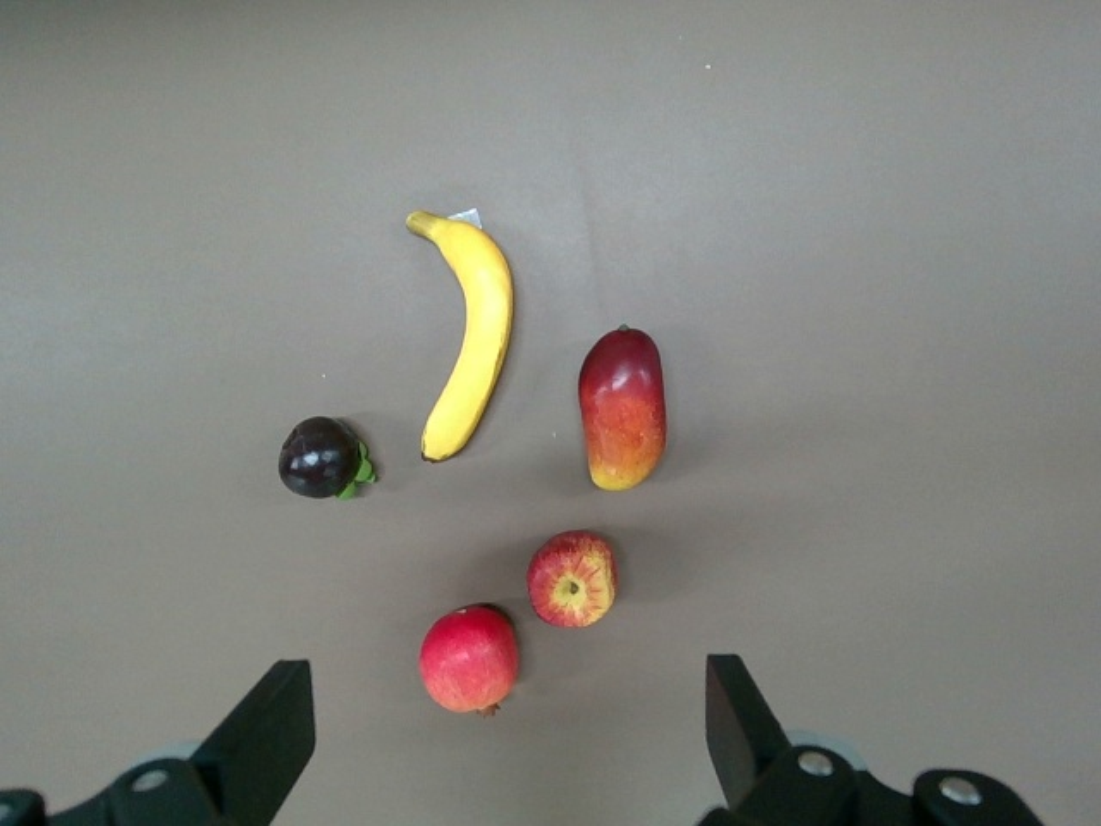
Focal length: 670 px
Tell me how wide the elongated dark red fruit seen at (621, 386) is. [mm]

61 millimeters

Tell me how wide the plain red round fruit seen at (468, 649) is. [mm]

76 millimeters

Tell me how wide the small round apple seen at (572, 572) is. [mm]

67 millimeters

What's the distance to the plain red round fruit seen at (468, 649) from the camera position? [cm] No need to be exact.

50 centimeters

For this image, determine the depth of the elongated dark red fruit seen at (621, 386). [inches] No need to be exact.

19 inches

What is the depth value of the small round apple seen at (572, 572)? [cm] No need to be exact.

49 centimeters

